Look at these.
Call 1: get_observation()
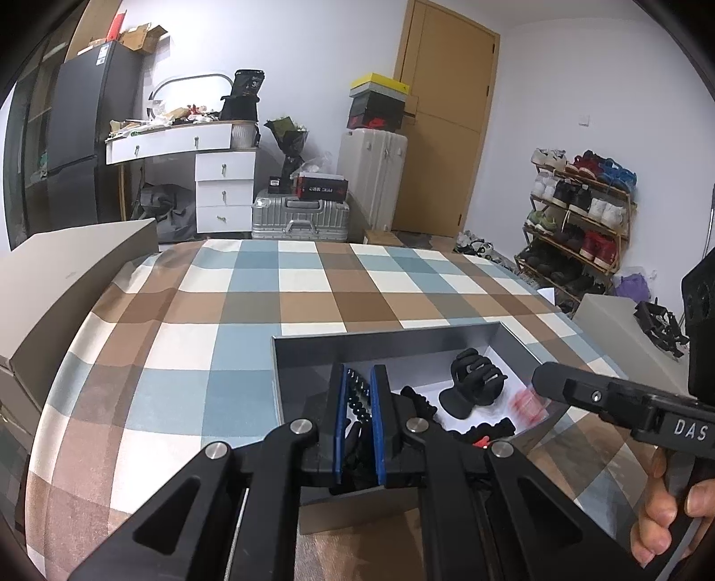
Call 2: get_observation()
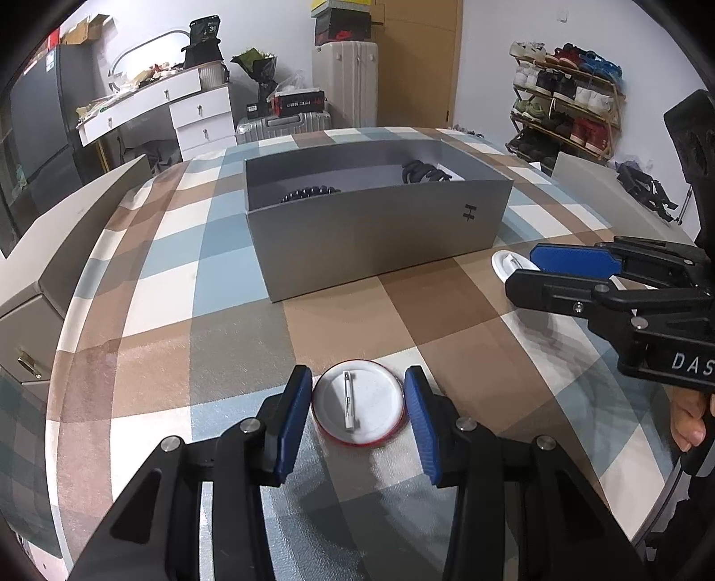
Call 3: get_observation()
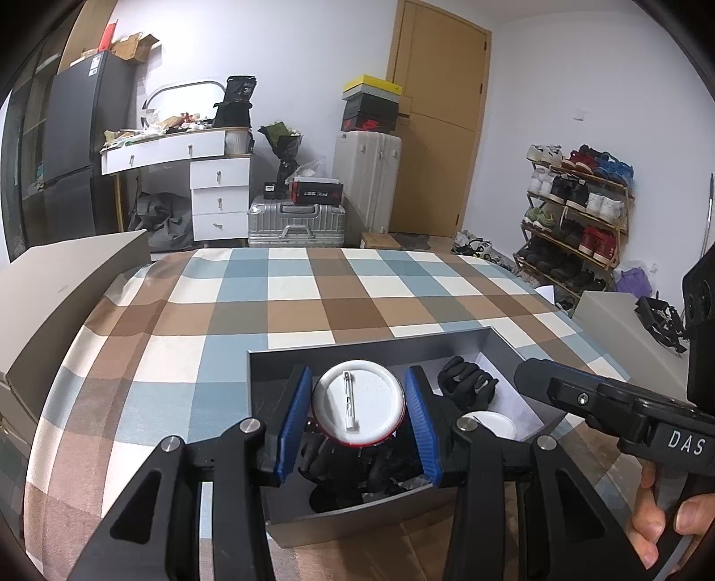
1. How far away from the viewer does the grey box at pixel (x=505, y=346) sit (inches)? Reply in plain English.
Somewhere near 7 inches.
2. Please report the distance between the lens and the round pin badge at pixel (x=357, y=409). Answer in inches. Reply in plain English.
Roughly 4 inches.
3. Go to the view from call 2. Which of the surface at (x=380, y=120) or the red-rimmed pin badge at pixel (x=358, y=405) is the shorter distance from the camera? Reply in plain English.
The red-rimmed pin badge at pixel (x=358, y=405) sits closer.
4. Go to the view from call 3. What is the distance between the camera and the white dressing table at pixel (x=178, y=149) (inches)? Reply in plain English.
Depth: 41 inches.
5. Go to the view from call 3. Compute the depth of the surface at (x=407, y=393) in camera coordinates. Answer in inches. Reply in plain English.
Close to 4 inches.
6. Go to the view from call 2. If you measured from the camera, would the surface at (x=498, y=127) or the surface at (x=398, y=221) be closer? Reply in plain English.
The surface at (x=398, y=221), it seems.
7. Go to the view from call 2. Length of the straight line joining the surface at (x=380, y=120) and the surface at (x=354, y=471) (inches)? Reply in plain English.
It's about 90 inches.
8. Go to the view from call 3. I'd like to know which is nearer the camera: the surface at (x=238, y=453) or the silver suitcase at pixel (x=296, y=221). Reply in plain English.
Going with the surface at (x=238, y=453).
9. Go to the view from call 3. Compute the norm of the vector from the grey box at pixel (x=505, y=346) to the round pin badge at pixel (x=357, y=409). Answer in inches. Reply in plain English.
roughly 5 inches
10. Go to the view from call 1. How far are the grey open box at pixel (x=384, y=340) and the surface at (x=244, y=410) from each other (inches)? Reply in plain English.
Looks like 4 inches.
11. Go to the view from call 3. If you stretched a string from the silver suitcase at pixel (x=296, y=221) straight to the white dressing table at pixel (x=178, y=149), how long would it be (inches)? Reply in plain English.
Just about 31 inches.
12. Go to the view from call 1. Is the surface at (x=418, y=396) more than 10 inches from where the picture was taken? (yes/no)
no
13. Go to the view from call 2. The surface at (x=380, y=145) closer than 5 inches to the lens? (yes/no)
no
